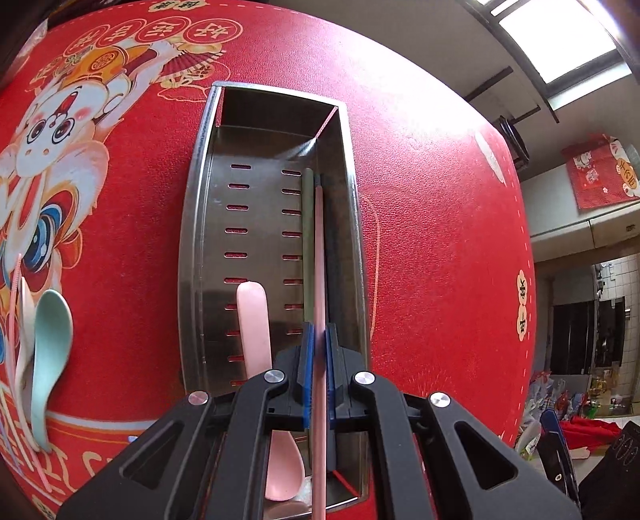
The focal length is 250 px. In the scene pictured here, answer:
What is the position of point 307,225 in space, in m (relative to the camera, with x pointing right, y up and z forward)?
(-0.008, 0.028, 0.167)

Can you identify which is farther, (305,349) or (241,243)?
(241,243)

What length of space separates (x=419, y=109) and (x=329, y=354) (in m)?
0.32

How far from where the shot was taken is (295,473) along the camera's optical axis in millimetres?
118

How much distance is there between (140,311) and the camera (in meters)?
0.12

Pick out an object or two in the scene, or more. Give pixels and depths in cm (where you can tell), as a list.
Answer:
- pink spoon (251, 320): 12.8 cm
- mint-green spoon (50, 352)
- pink chopstick (319, 248): 15.2 cm
- green chopstick (308, 223): 16.8 cm
- steel tray (192, 256): 10.1 cm
- cream spoon (25, 320)

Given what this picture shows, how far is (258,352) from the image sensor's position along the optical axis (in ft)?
0.41

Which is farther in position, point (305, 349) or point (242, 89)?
point (242, 89)

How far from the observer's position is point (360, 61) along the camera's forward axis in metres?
0.24

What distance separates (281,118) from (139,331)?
17.4 centimetres

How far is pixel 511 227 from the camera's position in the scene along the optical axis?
1.014 feet

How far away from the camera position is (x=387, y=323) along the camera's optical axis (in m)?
0.18

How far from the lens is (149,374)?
0.372ft

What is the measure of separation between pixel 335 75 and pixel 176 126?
0.18m

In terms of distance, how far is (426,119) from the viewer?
263mm

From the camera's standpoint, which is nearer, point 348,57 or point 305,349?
point 305,349

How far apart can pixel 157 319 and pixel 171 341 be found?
0.01 metres

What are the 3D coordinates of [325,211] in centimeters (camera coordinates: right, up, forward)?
(0.5, 3.8, 16.7)
